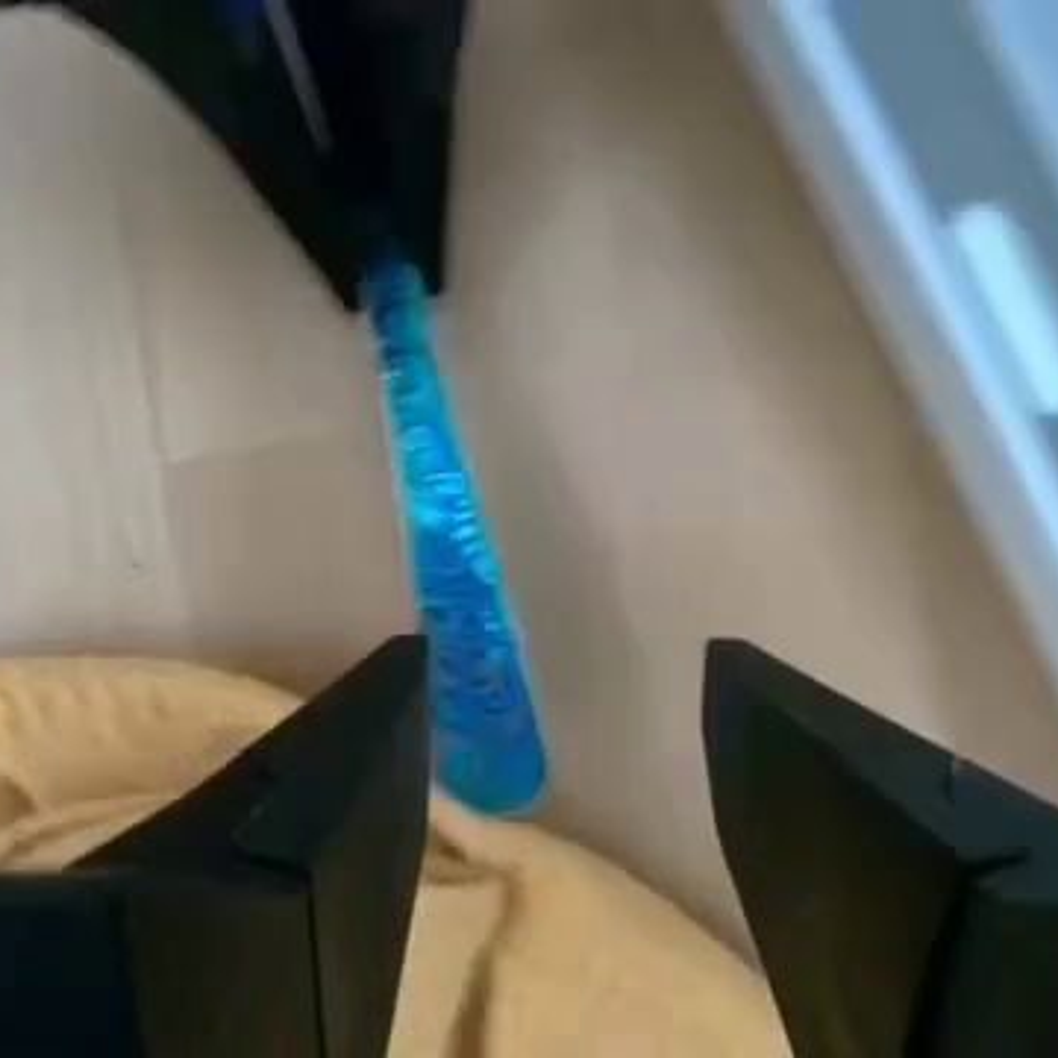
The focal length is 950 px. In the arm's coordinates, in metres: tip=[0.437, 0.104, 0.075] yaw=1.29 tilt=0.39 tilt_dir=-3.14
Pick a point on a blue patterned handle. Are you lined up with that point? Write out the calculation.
Blue patterned handle: at (489, 739)
Spot straight below the gripper: (584, 631)
Error right in the image: about -0.017 m
Error up in the image: about -0.017 m
Image right, in the arm's axes = (cos(yaw), sin(yaw)) = (cos(1.29), sin(1.29)) = (0.277, 0.961)
Image up, in the arm's axes = (-sin(yaw), cos(yaw)) = (-0.961, 0.277)
Move = error right * image right + error up * image up = -0.017 * (0.277, 0.961) + (-0.017) * (-0.961, 0.277) = (0.012, -0.021) m
Goal = tip + move = (0.437, 0.104) + (0.012, -0.021) = (0.449, 0.083) m
Distance to move = sqrt(0.012^2 + (-0.021)^2) = 0.024 m
Lined up (within 0.02 m)? 0.024 >= 0.02, so no
